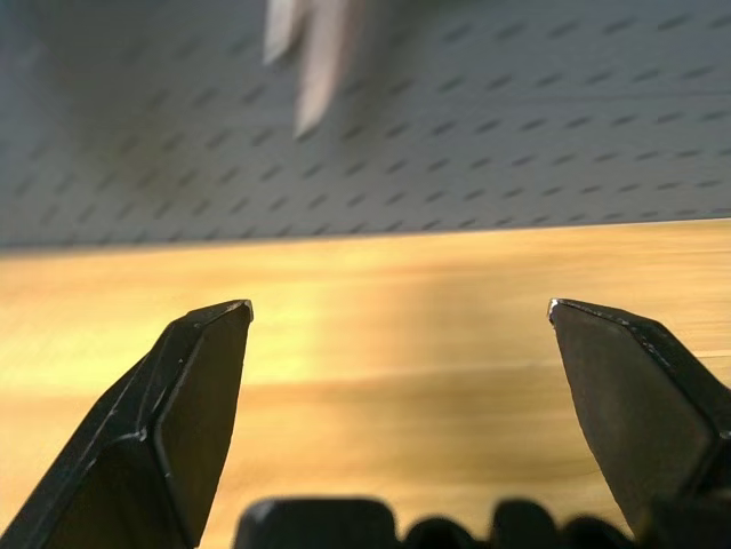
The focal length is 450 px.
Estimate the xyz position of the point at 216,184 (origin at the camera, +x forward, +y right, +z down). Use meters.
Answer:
(0.284, -0.095, -0.059)

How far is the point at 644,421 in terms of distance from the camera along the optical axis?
0.073 m

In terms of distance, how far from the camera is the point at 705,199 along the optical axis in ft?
0.966

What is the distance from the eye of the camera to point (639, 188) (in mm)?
287

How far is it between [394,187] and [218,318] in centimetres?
21.8

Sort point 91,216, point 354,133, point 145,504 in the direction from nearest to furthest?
point 145,504 < point 354,133 < point 91,216

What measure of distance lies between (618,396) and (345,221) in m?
0.242

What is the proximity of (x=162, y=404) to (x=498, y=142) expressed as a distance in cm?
24.3

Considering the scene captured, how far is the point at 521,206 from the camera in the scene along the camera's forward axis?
297 millimetres

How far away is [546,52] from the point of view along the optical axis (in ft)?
0.715

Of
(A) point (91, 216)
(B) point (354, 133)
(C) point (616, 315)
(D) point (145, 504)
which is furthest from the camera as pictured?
(A) point (91, 216)

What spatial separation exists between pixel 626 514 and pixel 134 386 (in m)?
0.083

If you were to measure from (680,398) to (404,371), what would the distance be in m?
0.157

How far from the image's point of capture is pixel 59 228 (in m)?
0.312

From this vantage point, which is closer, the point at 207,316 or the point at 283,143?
the point at 207,316

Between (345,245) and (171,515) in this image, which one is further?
(345,245)

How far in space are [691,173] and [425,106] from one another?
0.180 metres

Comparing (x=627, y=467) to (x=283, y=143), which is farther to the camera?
(x=283, y=143)

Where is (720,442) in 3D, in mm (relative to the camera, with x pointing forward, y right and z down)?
(59, 47, 22)

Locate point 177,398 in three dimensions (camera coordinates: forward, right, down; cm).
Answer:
(6.6, -2.8, 1.8)

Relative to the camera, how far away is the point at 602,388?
0.084 metres

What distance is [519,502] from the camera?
0.057 m

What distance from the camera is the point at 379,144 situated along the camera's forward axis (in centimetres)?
26.0
